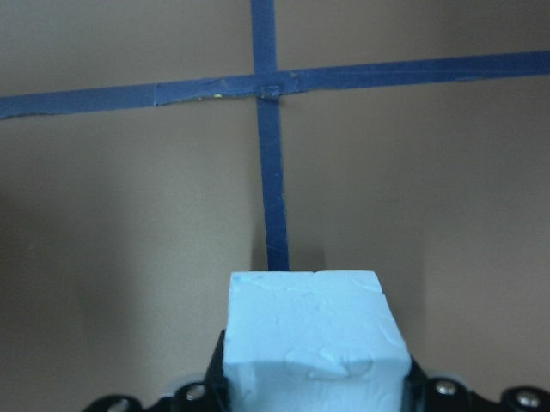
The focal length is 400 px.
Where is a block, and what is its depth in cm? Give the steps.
Location: (314, 343)
Edge pixels: (224, 341), (403, 341)
Size in the image = 403 − 224 = 179 px
Physical size ≈ 5.8 cm
Distance from the camera = focal length × physical size ÷ size in the image = 400 × 5.8 ÷ 179 = 13.0 cm
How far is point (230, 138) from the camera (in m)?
0.182
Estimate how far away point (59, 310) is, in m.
0.198
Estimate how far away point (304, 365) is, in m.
0.124
